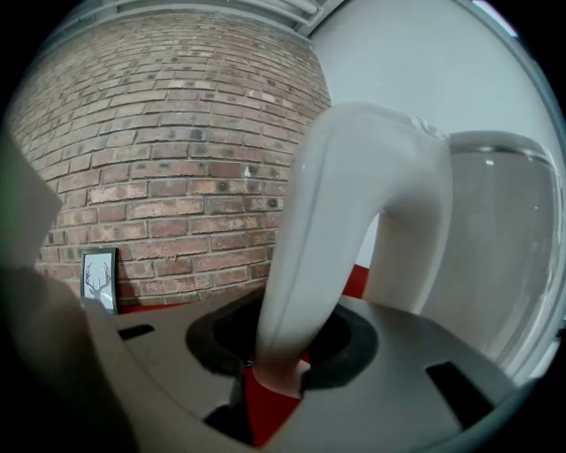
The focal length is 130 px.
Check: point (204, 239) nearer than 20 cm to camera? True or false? false
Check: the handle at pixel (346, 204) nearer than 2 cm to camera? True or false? false
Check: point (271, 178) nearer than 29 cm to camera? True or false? false
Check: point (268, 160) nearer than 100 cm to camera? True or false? true
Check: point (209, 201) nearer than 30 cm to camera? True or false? false
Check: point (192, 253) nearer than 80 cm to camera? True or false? true
